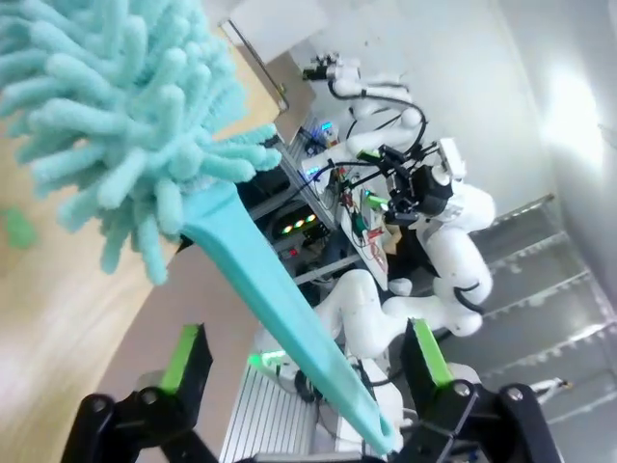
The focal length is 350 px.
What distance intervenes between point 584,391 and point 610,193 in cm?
176.3

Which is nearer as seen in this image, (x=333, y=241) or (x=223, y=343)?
(x=223, y=343)

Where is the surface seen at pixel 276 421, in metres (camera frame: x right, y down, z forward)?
(-0.103, 0.568, 0.976)

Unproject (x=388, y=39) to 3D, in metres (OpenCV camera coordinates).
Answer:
(0.753, -1.876, 2.901)

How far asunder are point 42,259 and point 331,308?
85.2cm

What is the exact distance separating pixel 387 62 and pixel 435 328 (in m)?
2.830

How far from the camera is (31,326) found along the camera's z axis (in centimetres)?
14.9

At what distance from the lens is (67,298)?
177mm

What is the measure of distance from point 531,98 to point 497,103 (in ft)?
1.306

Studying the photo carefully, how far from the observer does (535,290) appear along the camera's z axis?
9.957 feet

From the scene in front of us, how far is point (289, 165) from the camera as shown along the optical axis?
184.9cm

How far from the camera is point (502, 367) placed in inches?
108.94

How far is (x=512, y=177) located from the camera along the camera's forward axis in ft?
11.205

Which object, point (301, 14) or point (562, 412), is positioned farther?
point (562, 412)

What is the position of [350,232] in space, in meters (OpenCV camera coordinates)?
(0.241, -0.023, 2.058)

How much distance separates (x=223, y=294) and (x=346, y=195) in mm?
1648

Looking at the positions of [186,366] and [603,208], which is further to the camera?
[603,208]

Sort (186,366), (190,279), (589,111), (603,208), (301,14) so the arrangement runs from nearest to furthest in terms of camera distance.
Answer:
(186,366)
(190,279)
(301,14)
(589,111)
(603,208)

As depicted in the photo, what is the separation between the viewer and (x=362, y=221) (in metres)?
2.236

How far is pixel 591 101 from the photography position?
196.9 cm

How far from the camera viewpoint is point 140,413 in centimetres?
8.7

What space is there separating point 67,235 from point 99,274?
0.114ft

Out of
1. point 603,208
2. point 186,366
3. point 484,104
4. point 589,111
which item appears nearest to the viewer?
point 186,366
